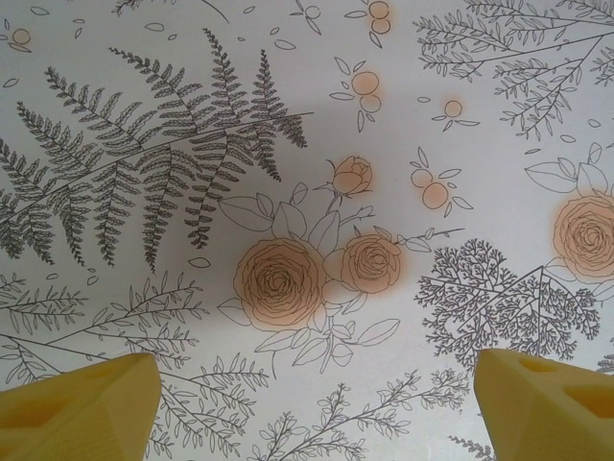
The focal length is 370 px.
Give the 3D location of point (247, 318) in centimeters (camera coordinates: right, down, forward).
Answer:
(-2.7, 3.8, 16.3)

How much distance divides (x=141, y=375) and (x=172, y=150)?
110 mm

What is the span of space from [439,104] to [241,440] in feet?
0.574

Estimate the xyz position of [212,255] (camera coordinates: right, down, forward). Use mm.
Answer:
(-43, 11, 164)

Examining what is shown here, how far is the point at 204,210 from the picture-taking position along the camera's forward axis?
6.51 inches

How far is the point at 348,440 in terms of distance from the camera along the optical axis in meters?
0.161

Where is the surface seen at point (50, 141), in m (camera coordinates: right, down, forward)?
(-0.115, -0.040, 0.164)

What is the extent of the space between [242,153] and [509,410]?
0.448 ft

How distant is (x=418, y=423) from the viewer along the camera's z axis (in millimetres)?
163

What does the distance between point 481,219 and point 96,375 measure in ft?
0.522

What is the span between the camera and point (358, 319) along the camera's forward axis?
16.5 centimetres

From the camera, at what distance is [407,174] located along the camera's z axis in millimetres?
171

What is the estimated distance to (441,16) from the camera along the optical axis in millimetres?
178

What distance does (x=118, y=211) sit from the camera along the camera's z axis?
16.3 centimetres

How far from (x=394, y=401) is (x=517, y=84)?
0.158 metres

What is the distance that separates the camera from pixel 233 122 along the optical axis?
16.9 centimetres

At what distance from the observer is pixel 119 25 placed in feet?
0.557

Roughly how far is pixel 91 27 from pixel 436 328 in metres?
0.208
